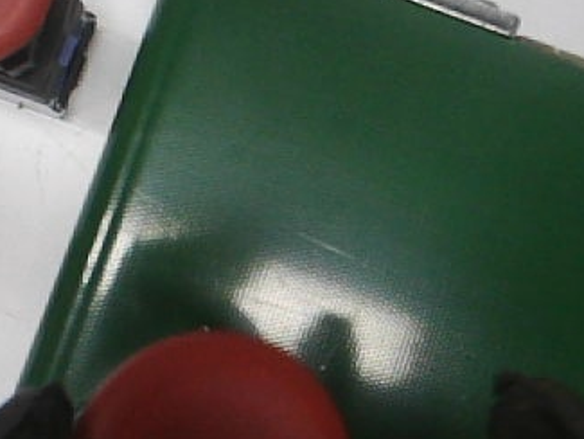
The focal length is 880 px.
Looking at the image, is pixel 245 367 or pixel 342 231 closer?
pixel 245 367

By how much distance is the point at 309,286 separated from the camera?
7.77 inches

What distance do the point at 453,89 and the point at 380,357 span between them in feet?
0.206

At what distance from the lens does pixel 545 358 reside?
7.95 inches

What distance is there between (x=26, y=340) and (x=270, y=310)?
9.5 cm

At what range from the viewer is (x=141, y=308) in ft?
0.632

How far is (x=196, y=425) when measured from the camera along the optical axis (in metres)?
0.112

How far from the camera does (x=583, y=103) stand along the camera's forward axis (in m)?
0.206

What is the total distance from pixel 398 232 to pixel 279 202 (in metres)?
0.028

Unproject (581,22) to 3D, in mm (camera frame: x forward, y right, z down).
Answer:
(279, 90, -61)

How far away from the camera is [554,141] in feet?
0.672

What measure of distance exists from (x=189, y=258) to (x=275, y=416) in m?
0.085

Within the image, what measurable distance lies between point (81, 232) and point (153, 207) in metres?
0.017

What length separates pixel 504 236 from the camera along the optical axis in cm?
20.2

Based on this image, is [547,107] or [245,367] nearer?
[245,367]

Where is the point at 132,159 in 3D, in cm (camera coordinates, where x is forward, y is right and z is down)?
(19.5, -3.5, -1.3)

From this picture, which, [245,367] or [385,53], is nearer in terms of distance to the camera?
[245,367]

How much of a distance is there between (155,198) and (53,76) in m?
0.058

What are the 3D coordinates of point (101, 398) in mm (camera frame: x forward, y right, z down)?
(114, -25, 23)

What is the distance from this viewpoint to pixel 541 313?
20.2cm

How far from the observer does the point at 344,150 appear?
200 millimetres
